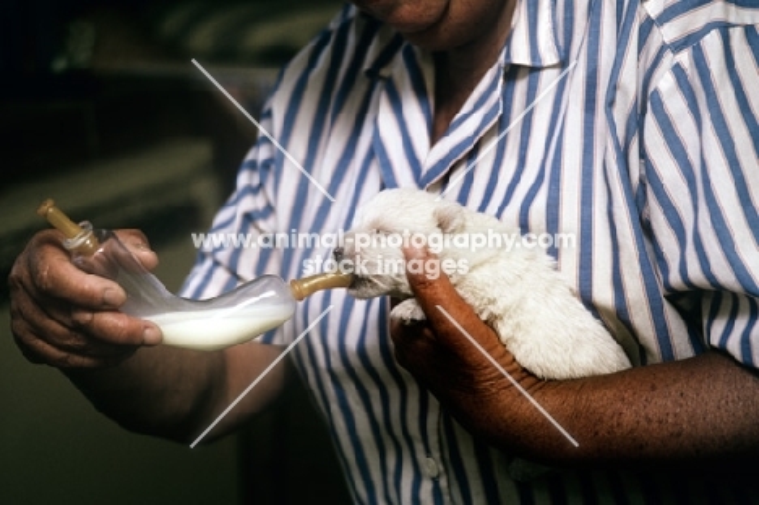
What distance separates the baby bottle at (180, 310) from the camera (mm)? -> It's about 703 mm away.
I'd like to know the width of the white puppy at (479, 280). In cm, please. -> Around 8.4 cm across.
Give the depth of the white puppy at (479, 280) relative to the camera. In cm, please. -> About 76.1 cm.
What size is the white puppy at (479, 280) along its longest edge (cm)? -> 20.6 cm.
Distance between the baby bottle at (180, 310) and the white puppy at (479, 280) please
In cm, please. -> Approximately 20.2 cm.
